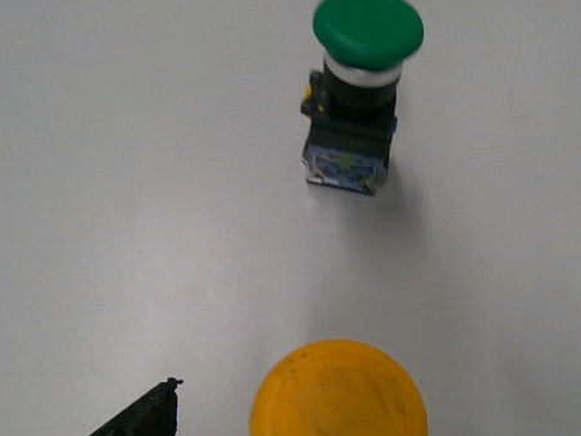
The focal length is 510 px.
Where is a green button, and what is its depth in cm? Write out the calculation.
Pixel: (367, 28)
Endpoints: (313, 28), (422, 28)
Apparent size = 422 - 313 = 109 px
Real size: about 3.8 cm
Distance from the camera = focal length * real size / apparent size = 510 * 3.8 / 109 = 17.8 cm
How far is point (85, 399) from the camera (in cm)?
17.7
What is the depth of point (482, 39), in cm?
28.8
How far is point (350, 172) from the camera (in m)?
0.221
